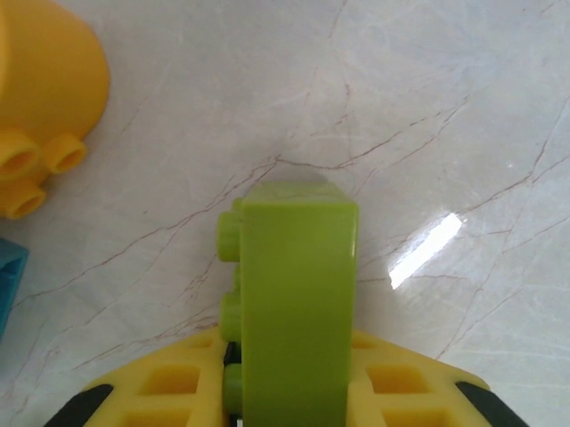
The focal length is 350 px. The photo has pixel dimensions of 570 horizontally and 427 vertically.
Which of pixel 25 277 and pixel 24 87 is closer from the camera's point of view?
pixel 24 87

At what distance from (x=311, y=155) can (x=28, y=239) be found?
78mm

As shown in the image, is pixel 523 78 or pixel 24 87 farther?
pixel 523 78

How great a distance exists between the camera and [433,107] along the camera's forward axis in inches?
3.29

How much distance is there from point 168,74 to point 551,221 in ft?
0.335

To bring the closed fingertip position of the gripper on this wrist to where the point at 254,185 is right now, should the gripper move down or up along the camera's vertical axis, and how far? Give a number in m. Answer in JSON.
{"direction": "up", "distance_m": 0.043}

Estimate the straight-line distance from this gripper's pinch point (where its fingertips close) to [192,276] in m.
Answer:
0.030

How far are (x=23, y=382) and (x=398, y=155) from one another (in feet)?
0.404

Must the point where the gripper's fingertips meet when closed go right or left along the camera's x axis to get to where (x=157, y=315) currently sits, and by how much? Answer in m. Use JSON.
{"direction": "left", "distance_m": 0.035}

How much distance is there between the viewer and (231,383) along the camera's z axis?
0.062 m

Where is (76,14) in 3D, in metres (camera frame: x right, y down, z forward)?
(-0.048, -0.048, 0.082)

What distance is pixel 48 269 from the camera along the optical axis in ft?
0.310

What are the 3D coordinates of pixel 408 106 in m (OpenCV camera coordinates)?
(0.031, -0.026, 0.084)

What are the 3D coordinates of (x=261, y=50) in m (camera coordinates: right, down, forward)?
(-0.004, -0.039, 0.082)

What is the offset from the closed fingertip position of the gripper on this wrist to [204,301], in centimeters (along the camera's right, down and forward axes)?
(-2.1, -1.2, 0.2)

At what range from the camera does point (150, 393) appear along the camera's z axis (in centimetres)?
6.2

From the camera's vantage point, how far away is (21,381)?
101 mm

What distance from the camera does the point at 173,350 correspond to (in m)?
0.075

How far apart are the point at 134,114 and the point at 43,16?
0.088ft

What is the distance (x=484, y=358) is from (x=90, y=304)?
0.360 ft

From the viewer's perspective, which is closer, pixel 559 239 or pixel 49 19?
pixel 49 19

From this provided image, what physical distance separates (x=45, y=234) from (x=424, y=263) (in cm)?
10.1

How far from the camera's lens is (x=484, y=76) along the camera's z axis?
0.268 ft

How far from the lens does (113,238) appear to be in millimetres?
92

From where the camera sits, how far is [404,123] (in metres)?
0.084
